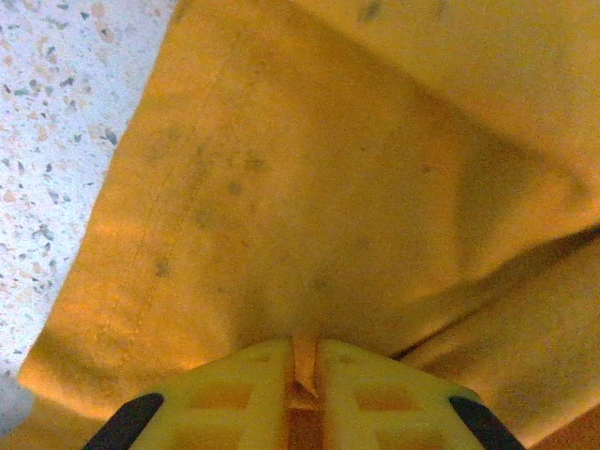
the point at column 395, row 198 distance from viewpoint - 82 millimeters.
the point at column 96, row 99 depth - 80 millimeters.
depth at the point at column 178, row 176 - 83 millimeters.
depth at the point at column 364, row 185 - 81 millimeters.
the point at column 414, row 91 range from camera - 74 millimeters.
the point at column 80, row 127 depth from viewpoint - 83 millimeters.
camera range to the point at column 148, row 172 - 83 millimeters.
Distance (the point at column 80, row 127, the point at column 148, row 172) - 19 millimeters.
